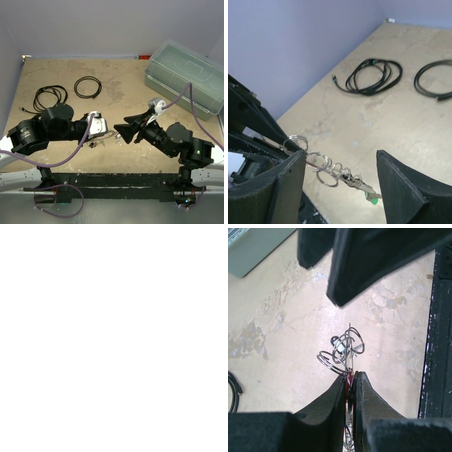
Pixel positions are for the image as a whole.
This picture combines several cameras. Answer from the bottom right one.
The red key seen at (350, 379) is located 0.9 centimetres from the end effector's fingertips.
